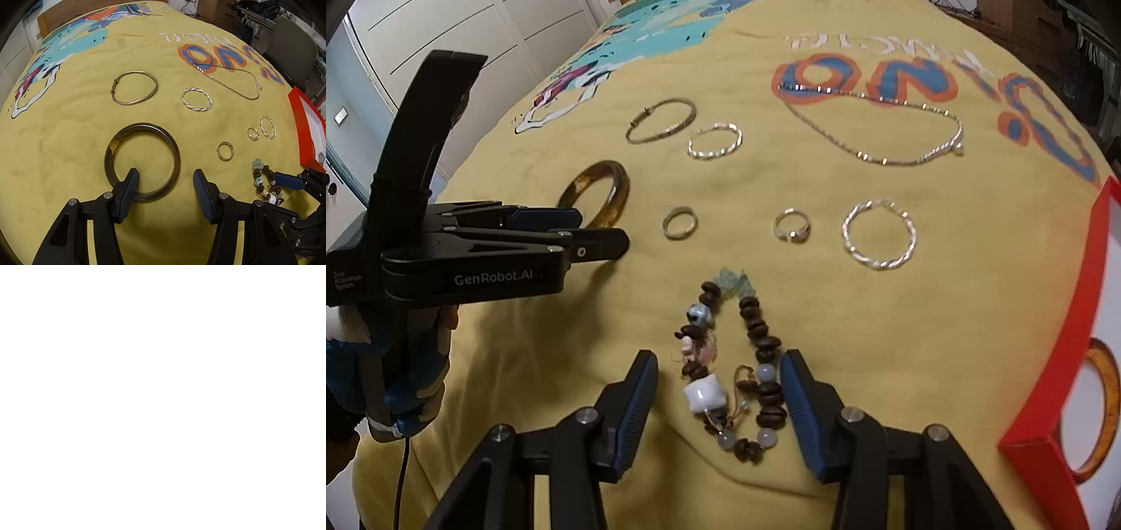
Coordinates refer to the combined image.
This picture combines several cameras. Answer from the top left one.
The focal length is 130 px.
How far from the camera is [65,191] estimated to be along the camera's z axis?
9.8 cm

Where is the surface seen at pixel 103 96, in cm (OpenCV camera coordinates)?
(-8.7, -5.9, 15.2)

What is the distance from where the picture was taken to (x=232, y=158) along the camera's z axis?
4.82 inches

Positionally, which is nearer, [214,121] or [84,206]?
[84,206]

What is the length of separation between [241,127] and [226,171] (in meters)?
0.065

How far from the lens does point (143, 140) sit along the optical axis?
12.7 cm

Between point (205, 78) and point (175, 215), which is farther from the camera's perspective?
point (205, 78)

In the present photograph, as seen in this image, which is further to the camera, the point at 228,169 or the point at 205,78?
the point at 205,78

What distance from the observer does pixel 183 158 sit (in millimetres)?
120

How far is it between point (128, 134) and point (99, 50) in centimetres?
26.0

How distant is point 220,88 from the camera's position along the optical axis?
6.70 inches

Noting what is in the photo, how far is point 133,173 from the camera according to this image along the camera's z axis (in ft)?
0.340

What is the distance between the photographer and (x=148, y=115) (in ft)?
0.459

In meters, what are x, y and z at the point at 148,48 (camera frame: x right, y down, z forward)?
(-0.036, -0.194, 0.216)

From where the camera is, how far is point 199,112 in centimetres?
14.5

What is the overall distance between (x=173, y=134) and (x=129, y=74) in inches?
4.85

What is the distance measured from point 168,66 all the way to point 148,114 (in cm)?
10.6
